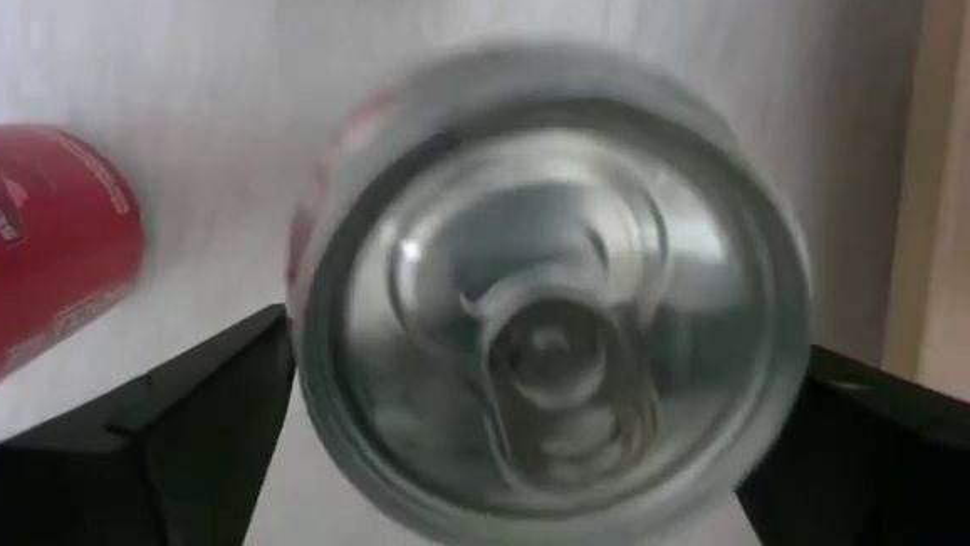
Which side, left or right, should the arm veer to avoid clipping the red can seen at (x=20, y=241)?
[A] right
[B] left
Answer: [A]
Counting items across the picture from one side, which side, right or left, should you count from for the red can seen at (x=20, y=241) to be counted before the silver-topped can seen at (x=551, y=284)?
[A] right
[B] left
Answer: [B]
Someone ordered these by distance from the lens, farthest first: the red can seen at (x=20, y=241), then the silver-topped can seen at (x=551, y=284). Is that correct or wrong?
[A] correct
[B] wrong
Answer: [A]
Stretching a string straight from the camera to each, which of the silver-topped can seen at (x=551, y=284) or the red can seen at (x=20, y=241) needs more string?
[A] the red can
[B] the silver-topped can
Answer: [A]
